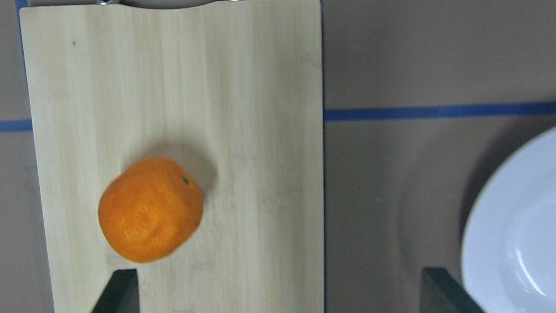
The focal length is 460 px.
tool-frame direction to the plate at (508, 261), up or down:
down
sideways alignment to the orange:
74 mm left
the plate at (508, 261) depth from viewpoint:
388 mm
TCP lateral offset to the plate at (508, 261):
212 mm right
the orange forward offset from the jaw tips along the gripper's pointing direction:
157 mm
